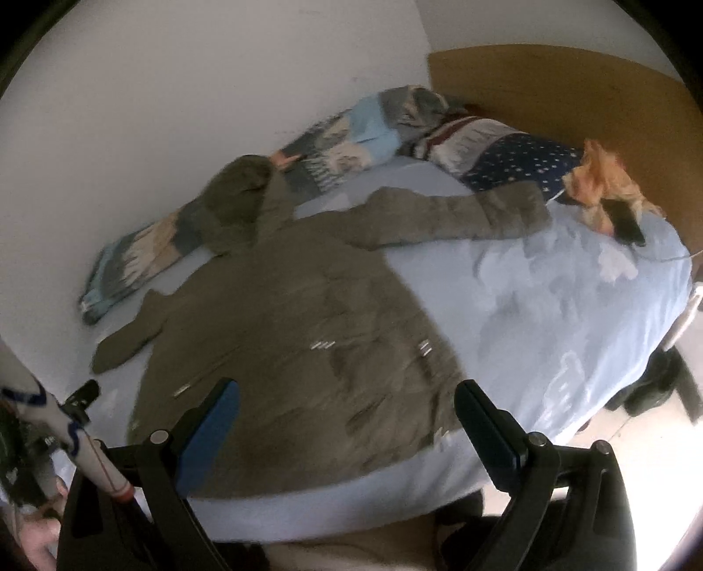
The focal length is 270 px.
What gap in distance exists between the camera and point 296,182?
78.4 centimetres

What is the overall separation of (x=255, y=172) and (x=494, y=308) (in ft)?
2.267

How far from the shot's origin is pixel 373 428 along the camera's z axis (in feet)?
0.889

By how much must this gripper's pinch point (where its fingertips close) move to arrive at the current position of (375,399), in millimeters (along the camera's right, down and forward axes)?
(30, 71, 158)

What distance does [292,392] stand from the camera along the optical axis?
0.324m

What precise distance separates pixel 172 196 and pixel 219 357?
118.9 centimetres

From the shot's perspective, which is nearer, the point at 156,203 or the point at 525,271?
the point at 525,271

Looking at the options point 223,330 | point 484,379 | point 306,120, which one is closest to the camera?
point 484,379

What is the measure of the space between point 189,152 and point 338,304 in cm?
121.8

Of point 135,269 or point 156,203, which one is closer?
point 135,269

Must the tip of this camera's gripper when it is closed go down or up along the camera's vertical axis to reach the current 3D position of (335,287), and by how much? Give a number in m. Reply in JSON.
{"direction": "up", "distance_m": 0.063}

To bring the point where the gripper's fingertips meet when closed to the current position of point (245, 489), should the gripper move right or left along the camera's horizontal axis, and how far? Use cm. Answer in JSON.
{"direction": "left", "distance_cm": 12.9}

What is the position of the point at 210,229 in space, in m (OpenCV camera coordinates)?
(-0.380, -0.208, 0.666)

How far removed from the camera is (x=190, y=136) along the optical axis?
94.7 cm

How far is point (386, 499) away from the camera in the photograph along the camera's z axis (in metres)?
0.252

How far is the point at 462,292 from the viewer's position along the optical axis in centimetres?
38.4

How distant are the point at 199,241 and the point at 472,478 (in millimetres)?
1038

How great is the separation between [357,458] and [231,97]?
4.549 feet

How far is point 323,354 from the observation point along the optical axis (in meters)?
0.346

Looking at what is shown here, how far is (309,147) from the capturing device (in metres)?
0.838

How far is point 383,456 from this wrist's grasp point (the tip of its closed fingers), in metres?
0.177

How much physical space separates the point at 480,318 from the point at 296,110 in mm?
1217

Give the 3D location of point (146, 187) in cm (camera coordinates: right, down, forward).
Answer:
(-104.4, -60.8, 102.6)

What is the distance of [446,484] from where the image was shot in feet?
0.799

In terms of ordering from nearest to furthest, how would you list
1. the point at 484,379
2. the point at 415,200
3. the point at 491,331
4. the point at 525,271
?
the point at 484,379 → the point at 491,331 → the point at 525,271 → the point at 415,200

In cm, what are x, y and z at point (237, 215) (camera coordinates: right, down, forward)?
(-32.6, -26.3, 72.9)

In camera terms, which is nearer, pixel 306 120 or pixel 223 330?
pixel 223 330
